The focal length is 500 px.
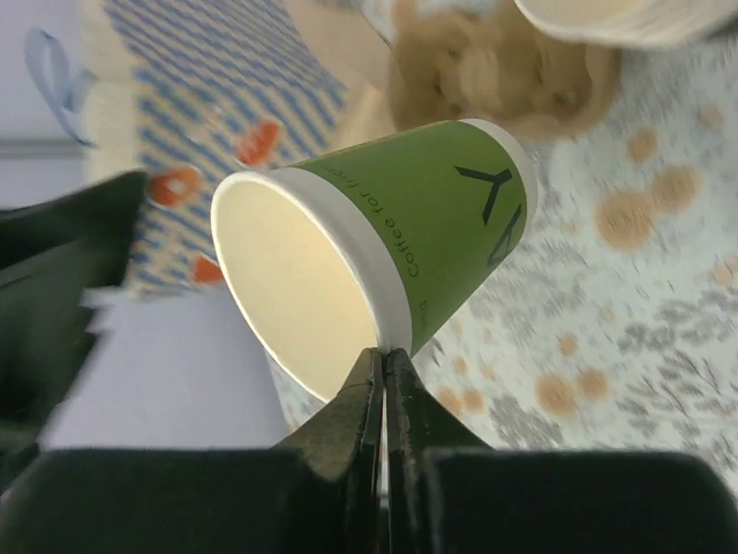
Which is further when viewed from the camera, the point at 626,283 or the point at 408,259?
the point at 626,283

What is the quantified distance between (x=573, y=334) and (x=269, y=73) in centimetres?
33.7

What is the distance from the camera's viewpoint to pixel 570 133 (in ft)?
1.10

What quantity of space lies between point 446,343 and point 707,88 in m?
0.34

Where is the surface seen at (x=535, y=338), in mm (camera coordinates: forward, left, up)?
(457, -155, -57)

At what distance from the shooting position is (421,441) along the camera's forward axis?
75 millimetres

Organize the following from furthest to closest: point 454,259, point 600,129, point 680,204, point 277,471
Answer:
point 600,129 → point 680,204 → point 454,259 → point 277,471

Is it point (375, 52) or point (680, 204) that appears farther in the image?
point (375, 52)

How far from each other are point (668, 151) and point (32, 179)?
963 millimetres

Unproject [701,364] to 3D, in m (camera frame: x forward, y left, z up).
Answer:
(0.344, -0.238, -0.062)

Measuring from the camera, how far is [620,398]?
1.307 feet

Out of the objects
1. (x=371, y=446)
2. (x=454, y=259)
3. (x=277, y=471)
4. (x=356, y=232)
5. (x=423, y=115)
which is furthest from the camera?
(x=423, y=115)

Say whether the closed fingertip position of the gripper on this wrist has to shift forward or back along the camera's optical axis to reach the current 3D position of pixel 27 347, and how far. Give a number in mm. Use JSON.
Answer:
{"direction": "forward", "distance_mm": 49}

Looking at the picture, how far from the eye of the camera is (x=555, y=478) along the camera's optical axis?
3.1 centimetres

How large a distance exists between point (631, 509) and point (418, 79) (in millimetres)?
477

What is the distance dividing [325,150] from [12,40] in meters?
0.48

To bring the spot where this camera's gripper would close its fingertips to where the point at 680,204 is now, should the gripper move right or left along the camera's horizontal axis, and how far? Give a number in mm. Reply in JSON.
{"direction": "right", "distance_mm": 212}

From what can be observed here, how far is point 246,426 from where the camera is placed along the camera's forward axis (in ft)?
3.09

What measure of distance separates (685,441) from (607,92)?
0.858ft

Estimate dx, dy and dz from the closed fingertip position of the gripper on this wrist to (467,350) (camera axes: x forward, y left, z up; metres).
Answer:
(0.381, -0.101, -0.058)

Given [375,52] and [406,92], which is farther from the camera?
[375,52]

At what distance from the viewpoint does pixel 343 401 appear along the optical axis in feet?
0.32

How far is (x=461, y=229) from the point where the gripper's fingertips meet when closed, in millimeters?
46

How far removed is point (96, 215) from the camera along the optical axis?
257 millimetres

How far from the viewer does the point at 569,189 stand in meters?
0.40

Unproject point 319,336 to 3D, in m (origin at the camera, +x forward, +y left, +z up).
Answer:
(0.194, 0.019, -0.023)

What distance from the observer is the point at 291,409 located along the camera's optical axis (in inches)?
36.62
